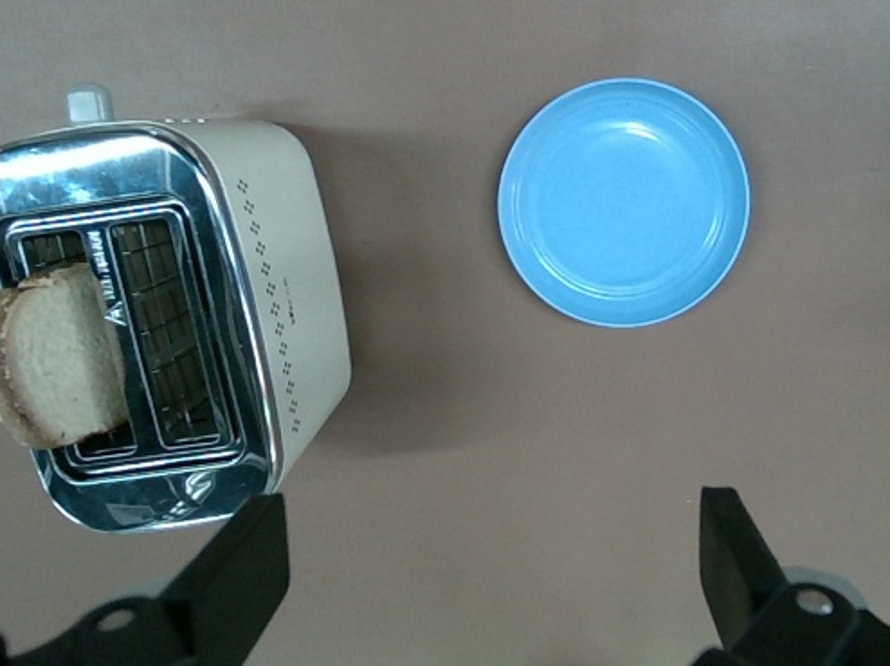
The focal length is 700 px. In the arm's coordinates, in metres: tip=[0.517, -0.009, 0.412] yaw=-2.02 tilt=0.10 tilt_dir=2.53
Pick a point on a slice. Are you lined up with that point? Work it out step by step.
Slice: pixel (51, 360)
Where the gripper would land: (538, 222)
Offset right in the picture ≈ -0.270 m
Offset up in the picture ≈ -0.041 m
Picture right, in the arm's axes = (cos(yaw), sin(yaw)) = (cos(-2.02), sin(-2.02)) = (-0.434, -0.901)
Picture up, in the arm's axes = (-sin(yaw), cos(yaw)) = (0.901, -0.434)
Move = offset right · picture right + offset up · picture up = -0.270 · (-0.434, -0.901) + (-0.041) · (0.901, -0.434) = (0.080, 0.261) m
Target = tip + move = (0.517, -0.009) + (0.080, 0.261) = (0.597, 0.252) m
Length of the move = √(0.080² + 0.261²) = 0.273 m
Lined up (within 0.02 m)? 0.273 ≥ 0.02, so no
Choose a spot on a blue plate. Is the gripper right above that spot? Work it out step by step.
Blue plate: pixel (622, 198)
Where the gripper would land: (538, 222)
Offset right in the picture ≈ 0.068 m
Offset up in the picture ≈ 0.017 m
Picture right, in the arm's axes = (cos(yaw), sin(yaw)) = (cos(-2.02), sin(-2.02)) = (-0.434, -0.901)
Picture up, in the arm's axes = (-sin(yaw), cos(yaw)) = (0.901, -0.434)
Move = offset right · picture right + offset up · picture up = 0.068 · (-0.434, -0.901) + 0.017 · (0.901, -0.434) = (-0.014, -0.069) m
Target = tip + move = (0.517, -0.009) + (-0.014, -0.069) = (0.503, -0.078) m
Length of the move = √((-0.014)² + (-0.069)²) = 0.070 m
Lined up (within 0.02 m)? 0.070 ≥ 0.02, so no
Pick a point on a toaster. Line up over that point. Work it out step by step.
Toaster: pixel (195, 216)
Where the gripper would land: (538, 222)
Offset right in the picture ≈ -0.190 m
Offset up in the picture ≈ 0.035 m
Picture right, in the arm's axes = (cos(yaw), sin(yaw)) = (cos(-2.02), sin(-2.02)) = (-0.434, -0.901)
Picture up, in the arm's axes = (-sin(yaw), cos(yaw)) = (0.901, -0.434)
Move = offset right · picture right + offset up · picture up = -0.190 · (-0.434, -0.901) + 0.035 · (0.901, -0.434) = (0.114, 0.156) m
Target = tip + move = (0.517, -0.009) + (0.114, 0.156) = (0.631, 0.147) m
Length of the move = √(0.114² + 0.156²) = 0.193 m
Already lined up (within 0.02 m)? 0.193 ≥ 0.02, so no
